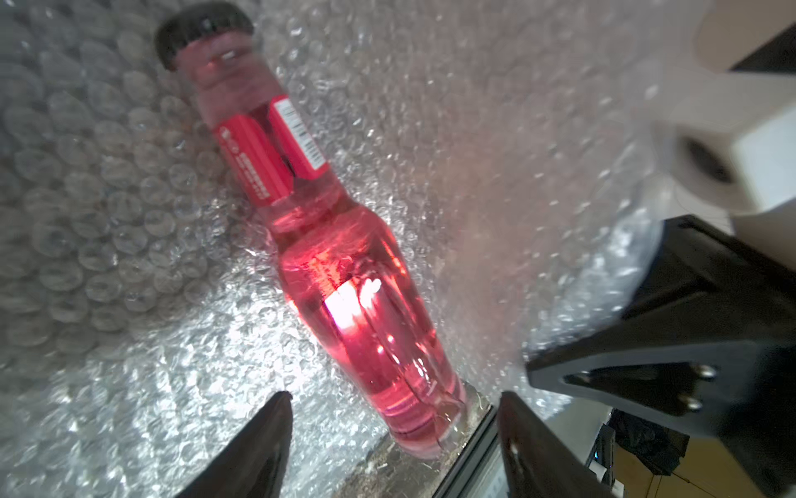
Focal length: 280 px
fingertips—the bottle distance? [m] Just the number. 0.042
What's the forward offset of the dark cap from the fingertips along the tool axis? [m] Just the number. 0.037
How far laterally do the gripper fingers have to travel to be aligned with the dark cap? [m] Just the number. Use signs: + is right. -0.055
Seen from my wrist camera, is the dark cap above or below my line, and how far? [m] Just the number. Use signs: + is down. -0.107
